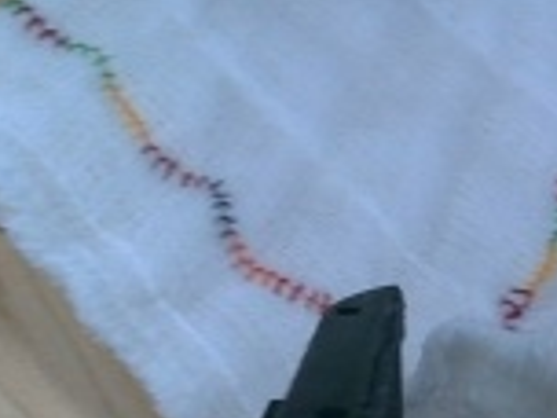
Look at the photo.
Which of the two, the point at (x=111, y=368) or the point at (x=496, y=64), is further from the camera?
the point at (x=496, y=64)
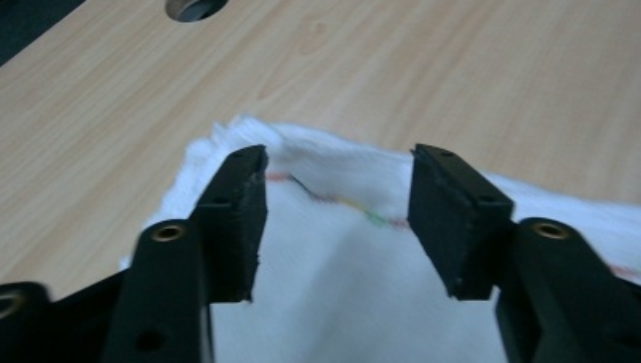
Which of the two, the point at (x=16, y=120) or the point at (x=146, y=266), is further from the camera?
the point at (x=16, y=120)
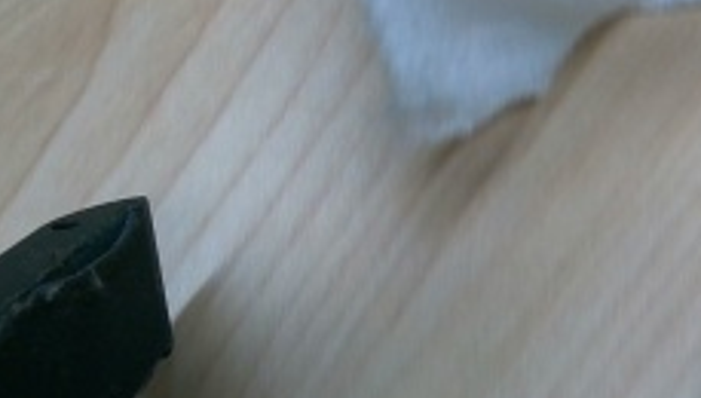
Which of the two, the point at (x=16, y=332) or the point at (x=476, y=75), is further from the camera?
the point at (x=476, y=75)
